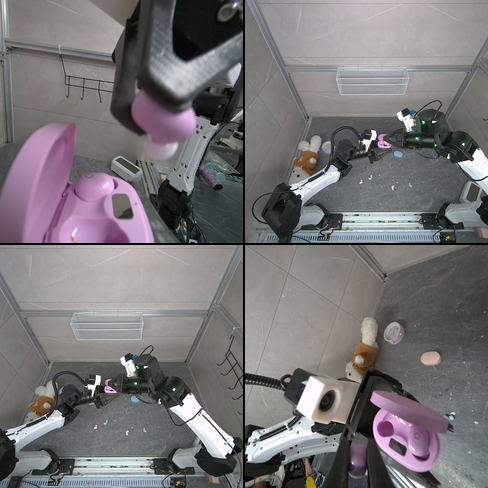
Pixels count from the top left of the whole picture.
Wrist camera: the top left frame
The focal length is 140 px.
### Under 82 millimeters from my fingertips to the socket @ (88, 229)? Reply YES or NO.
YES

